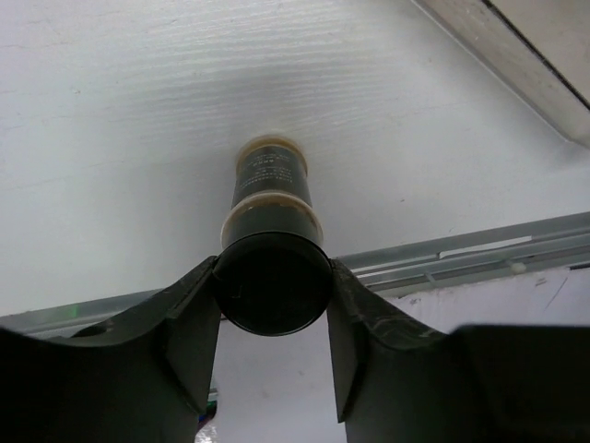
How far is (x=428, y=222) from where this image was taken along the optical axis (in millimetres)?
243

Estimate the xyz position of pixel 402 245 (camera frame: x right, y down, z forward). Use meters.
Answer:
(0.080, 0.015, 0.252)

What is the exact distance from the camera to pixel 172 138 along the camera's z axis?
19.4cm

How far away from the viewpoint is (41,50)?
0.166 meters

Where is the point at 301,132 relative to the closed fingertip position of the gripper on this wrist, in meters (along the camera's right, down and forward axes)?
(0.013, -0.068, 0.051)

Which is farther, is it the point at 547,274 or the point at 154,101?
the point at 547,274

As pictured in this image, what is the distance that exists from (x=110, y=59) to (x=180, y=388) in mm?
156

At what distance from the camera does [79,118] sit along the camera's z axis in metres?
0.184

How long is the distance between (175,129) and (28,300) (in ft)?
0.533

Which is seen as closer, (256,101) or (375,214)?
(256,101)

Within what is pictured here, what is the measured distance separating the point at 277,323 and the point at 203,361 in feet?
0.099

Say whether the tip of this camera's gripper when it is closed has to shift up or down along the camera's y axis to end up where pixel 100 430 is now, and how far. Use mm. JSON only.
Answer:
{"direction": "down", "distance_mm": 17}

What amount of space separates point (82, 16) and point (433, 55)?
0.170 meters

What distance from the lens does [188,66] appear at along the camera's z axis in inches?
6.96

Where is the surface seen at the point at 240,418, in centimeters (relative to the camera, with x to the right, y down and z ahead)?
(-4.5, 18.0, 33.5)

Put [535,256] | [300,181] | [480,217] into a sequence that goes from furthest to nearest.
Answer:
[535,256]
[480,217]
[300,181]

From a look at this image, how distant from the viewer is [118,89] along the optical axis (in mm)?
178

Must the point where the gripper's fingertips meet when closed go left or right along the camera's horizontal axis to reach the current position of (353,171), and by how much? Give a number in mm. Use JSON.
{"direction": "right", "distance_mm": 44}

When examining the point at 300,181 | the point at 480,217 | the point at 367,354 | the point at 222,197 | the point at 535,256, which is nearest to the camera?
the point at 367,354

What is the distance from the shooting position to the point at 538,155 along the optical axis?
224 millimetres

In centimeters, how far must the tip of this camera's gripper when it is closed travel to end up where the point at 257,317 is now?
2.7

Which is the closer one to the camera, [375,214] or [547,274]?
[375,214]

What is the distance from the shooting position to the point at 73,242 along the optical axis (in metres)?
0.222

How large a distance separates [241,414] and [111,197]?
0.235 metres

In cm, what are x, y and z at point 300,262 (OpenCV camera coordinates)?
(0.4, 1.3, 12.1)

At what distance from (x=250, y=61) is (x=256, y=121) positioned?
30 millimetres

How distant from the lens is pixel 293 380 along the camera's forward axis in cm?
31.2
